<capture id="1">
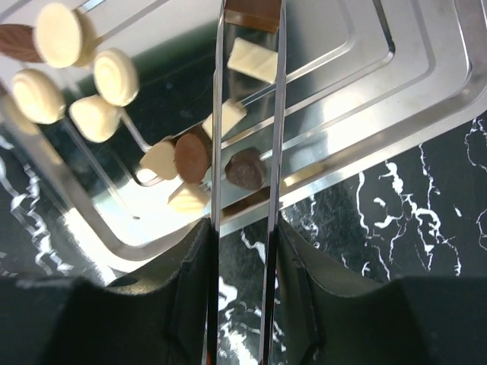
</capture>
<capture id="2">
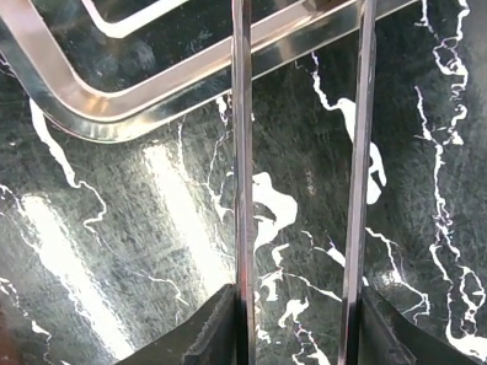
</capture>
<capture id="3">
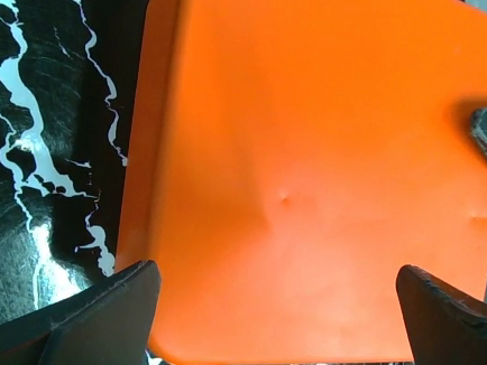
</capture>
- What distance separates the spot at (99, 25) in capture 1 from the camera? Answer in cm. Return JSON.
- {"estimate_cm": 20.5}
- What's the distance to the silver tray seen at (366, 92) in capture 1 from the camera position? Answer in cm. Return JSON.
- {"estimate_cm": 21.9}
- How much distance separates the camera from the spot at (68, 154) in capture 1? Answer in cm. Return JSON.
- {"estimate_cm": 23.7}
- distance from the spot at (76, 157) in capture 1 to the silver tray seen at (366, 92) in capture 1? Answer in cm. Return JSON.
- {"estimate_cm": 23.1}
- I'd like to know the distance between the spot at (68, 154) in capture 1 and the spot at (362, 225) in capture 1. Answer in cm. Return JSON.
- {"estimate_cm": 25.1}
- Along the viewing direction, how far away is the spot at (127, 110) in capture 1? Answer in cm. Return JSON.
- {"estimate_cm": 22.5}
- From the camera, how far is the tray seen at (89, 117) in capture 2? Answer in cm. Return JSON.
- {"estimate_cm": 23.2}
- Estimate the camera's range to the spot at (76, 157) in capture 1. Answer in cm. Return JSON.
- {"estimate_cm": 23.8}
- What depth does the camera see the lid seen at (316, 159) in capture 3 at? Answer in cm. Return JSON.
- {"estimate_cm": 18.9}
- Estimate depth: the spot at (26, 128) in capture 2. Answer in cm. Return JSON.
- {"estimate_cm": 25.1}
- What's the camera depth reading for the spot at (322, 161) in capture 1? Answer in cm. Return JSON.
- {"estimate_cm": 23.6}
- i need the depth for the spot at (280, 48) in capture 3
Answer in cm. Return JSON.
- {"estimate_cm": 18.0}
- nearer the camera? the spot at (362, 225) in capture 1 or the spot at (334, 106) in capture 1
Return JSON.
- {"estimate": "spot at (334, 106) in capture 1"}
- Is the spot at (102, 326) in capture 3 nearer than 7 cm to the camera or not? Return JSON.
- {"estimate": false}
